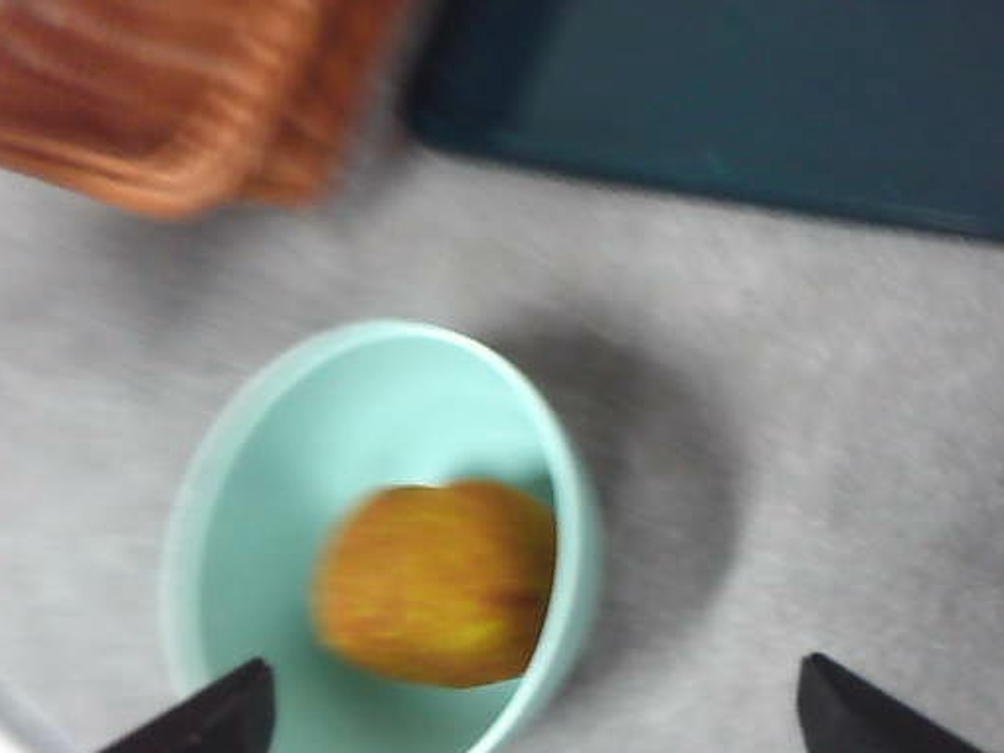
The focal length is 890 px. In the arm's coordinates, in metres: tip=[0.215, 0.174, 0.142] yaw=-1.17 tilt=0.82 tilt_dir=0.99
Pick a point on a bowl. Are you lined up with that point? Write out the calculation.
Bowl: at (370, 406)
Where the gripper would land if it went straight down: (779, 708)
Error right in the image ≈ -0.098 m
Error up in the image ≈ 0.083 m
Image right, in the arm's axes = (cos(yaw), sin(yaw)) = (cos(-1.17), sin(-1.17)) = (0.390, -0.921)
Image up, in the arm's axes = (-sin(yaw), cos(yaw)) = (0.921, 0.390)
Move = error right × image right + error up × image up = -0.098 × (0.390, -0.921) + 0.083 × (0.921, 0.390) = (0.038, 0.123) m
Goal = tip + move = (0.215, 0.174) + (0.038, 0.123) = (0.253, 0.297) m
Length of the move = √(0.038² + 0.123²) = 0.129 m
Lined up (within 0.02 m)? 0.129 ≥ 0.02, so no
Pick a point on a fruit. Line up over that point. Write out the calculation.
Fruit: at (435, 574)
Where the gripper would land if it went straight down: (779, 708)
Error right in the image ≈ -0.070 m
Error up in the image ≈ 0.032 m
Image right, in the arm's axes = (cos(yaw), sin(yaw)) = (cos(-1.17), sin(-1.17)) = (0.390, -0.921)
Image up, in the arm's axes = (-sin(yaw), cos(yaw)) = (0.921, 0.390)
Move = error right × image right + error up × image up = -0.070 × (0.390, -0.921) + 0.032 × (0.921, 0.390) = (0.002, 0.077) m
Goal = tip + move = (0.215, 0.174) + (0.002, 0.077) = (0.217, 0.251) m
Length of the move = √(0.002² + 0.077²) = 0.077 m
Lined up before moving (within 0.02 m)? 0.077 ≥ 0.02, so no
